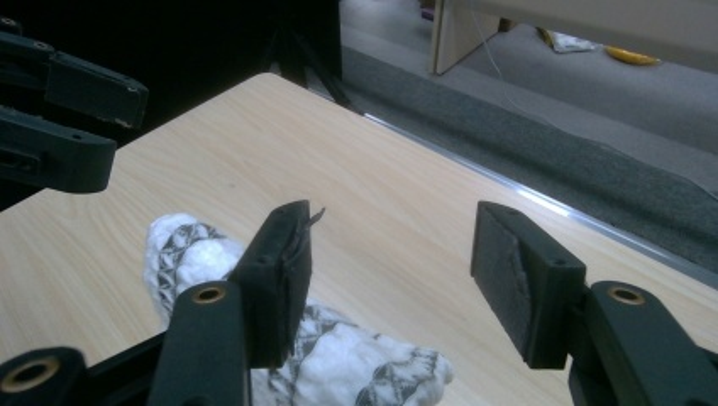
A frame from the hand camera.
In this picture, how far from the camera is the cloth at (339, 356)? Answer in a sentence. The depth of the cloth at (339, 356) is 12.4 cm.
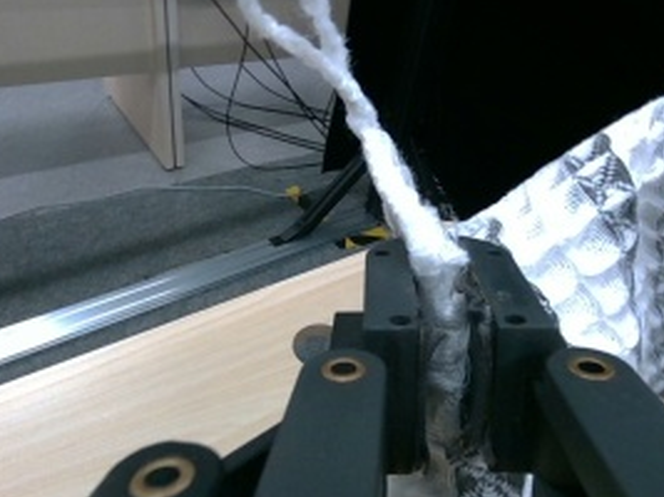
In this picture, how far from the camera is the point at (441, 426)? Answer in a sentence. The depth of the point at (441, 426) is 8.5 cm.
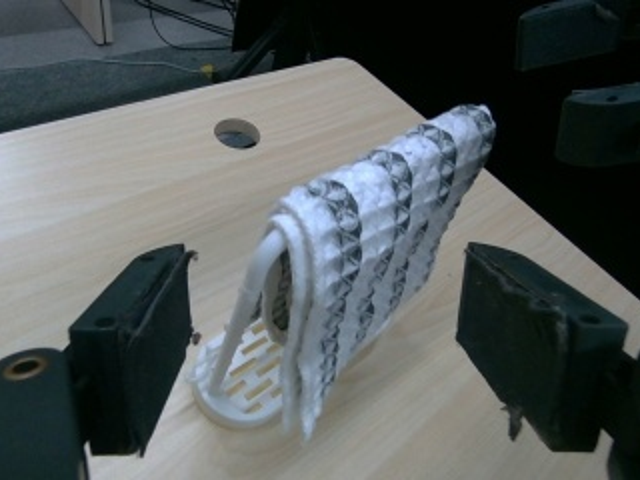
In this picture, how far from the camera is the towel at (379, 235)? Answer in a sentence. The depth of the towel at (379, 235) is 17.4 cm.
